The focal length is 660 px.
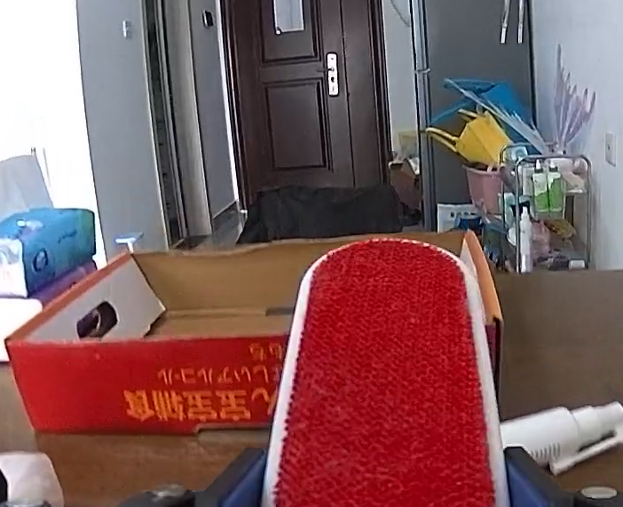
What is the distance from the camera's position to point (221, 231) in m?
4.374

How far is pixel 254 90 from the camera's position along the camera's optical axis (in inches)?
189.19

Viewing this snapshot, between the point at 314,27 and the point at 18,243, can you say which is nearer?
the point at 18,243

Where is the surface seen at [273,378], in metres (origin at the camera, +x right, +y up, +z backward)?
(-0.023, -0.075, -0.394)

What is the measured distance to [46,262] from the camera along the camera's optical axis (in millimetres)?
576

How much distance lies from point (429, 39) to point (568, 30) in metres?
0.870

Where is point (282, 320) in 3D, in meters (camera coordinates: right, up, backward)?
(-0.027, -0.061, -0.604)

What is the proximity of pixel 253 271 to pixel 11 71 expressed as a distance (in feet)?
8.690

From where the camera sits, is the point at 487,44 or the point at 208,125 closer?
the point at 487,44

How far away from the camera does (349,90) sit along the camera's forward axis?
470.4 cm

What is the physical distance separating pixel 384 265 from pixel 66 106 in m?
2.884

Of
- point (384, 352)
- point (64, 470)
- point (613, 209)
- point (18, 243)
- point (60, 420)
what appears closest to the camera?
point (384, 352)

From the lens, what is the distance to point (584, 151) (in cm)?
208.5

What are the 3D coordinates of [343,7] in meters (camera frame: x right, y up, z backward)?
(0.195, 1.779, -4.552)

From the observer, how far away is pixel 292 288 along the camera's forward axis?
0.614 m

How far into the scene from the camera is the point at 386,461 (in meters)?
0.124

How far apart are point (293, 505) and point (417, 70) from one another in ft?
10.188

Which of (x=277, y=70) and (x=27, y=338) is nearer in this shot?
(x=27, y=338)

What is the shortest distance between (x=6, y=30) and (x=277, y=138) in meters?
2.477

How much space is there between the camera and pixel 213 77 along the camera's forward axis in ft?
15.046

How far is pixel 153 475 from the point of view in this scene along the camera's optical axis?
1.224ft

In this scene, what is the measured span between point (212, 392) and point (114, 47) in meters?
3.063

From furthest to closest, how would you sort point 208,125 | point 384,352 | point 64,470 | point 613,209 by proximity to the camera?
point 208,125 > point 613,209 > point 64,470 > point 384,352
